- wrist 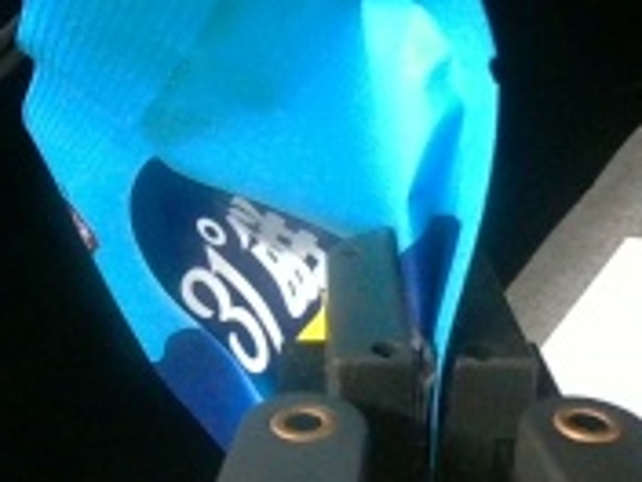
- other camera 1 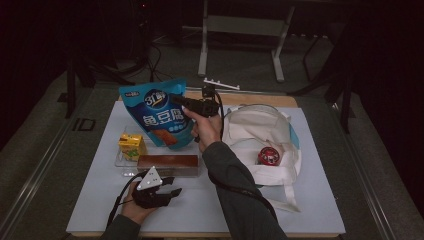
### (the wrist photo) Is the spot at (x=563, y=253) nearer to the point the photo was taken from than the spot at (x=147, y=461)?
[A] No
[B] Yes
A

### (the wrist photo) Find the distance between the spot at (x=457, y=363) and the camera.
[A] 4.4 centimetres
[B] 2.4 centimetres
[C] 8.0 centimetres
C

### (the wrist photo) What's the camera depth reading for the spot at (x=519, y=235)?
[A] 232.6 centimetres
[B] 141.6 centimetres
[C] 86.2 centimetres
B

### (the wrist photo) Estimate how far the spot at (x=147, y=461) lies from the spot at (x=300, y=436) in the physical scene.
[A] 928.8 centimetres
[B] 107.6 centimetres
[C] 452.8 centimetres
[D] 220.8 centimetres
B

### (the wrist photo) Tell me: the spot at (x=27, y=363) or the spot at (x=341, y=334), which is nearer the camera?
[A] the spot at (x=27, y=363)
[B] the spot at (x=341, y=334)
B

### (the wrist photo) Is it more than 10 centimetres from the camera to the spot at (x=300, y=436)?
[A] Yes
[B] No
B

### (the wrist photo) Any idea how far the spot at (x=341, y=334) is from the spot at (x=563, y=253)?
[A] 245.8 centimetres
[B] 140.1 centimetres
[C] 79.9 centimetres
B

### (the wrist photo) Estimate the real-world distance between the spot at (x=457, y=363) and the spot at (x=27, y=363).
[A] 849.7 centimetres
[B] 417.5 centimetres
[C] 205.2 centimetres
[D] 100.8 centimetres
D

